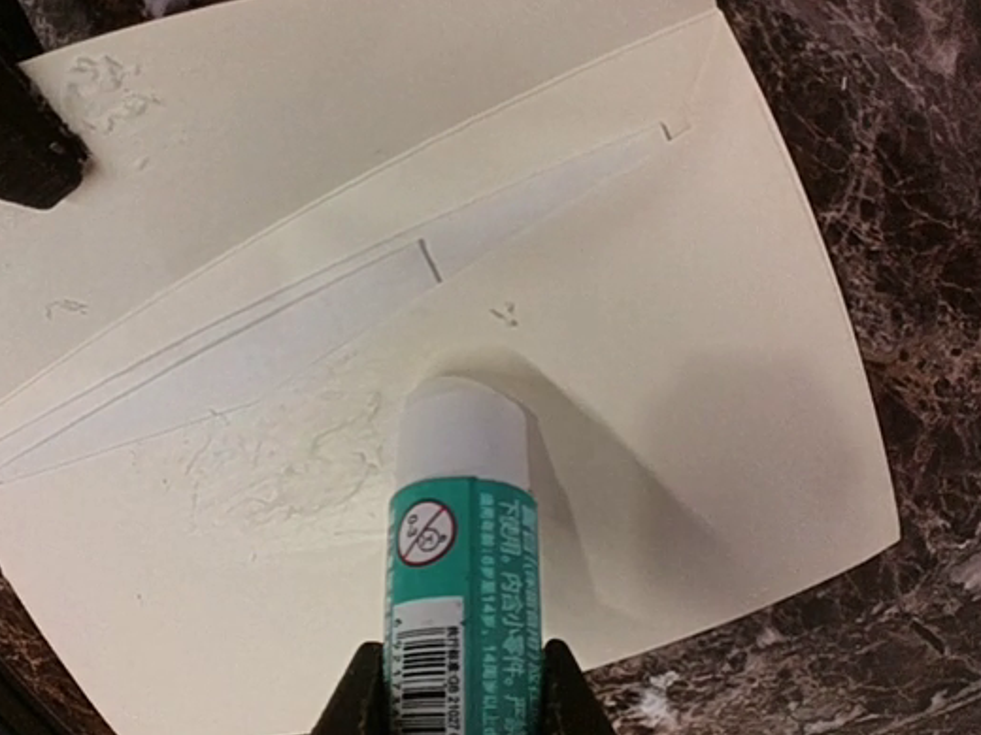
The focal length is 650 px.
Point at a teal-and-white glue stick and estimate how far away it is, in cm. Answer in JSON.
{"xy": [463, 583], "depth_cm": 8.1}
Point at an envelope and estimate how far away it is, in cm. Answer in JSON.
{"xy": [597, 249], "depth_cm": 10.7}
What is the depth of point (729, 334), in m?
0.106
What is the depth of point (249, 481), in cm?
12.8
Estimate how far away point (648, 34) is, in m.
0.098
